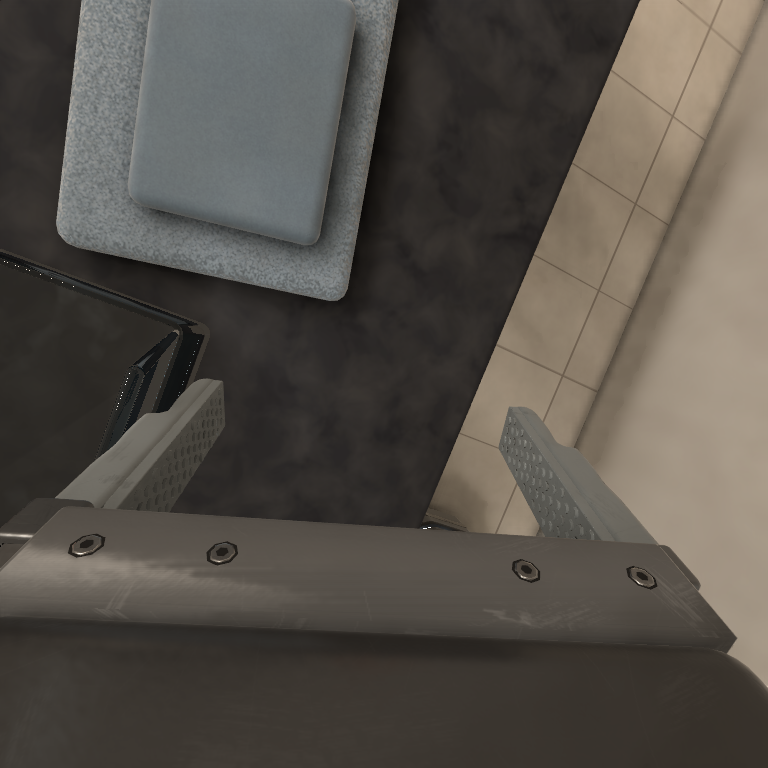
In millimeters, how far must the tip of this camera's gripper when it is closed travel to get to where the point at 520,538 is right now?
94

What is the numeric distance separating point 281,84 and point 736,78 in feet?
5.759

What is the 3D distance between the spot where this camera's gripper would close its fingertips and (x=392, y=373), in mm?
267

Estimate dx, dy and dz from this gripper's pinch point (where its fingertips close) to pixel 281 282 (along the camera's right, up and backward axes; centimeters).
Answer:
(-8.5, 10.3, -20.3)

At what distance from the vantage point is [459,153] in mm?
416

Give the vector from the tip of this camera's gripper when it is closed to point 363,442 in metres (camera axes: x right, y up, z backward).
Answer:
(-0.015, -0.049, -0.268)

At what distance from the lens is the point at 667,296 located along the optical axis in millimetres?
1263

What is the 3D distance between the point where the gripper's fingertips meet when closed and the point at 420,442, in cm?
29.2

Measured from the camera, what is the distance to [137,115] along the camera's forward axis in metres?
0.308

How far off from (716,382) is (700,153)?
849 millimetres

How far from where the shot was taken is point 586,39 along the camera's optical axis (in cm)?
43.2

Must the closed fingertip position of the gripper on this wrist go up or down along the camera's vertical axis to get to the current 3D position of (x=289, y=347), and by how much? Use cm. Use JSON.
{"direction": "up", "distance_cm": 4.8}

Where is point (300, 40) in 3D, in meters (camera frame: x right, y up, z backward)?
(-0.066, 0.271, -0.323)

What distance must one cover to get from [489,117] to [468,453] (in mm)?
1023

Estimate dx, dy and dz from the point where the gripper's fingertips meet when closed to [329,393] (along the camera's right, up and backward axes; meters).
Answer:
(-0.049, 0.003, -0.253)

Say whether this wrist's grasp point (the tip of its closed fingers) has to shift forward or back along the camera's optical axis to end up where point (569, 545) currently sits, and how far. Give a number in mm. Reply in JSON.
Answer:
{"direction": "back", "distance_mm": 87}

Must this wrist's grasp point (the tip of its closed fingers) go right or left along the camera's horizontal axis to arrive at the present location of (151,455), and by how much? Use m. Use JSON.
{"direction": "left", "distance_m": 0.055}

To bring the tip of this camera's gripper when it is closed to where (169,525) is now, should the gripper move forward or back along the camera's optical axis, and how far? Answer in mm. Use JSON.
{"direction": "back", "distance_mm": 94}

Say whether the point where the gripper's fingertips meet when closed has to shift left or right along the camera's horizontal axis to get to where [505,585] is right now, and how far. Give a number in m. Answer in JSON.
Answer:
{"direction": "right", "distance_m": 0.026}

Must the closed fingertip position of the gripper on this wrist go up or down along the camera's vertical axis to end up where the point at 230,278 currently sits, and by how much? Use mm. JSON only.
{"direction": "up", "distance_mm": 106}
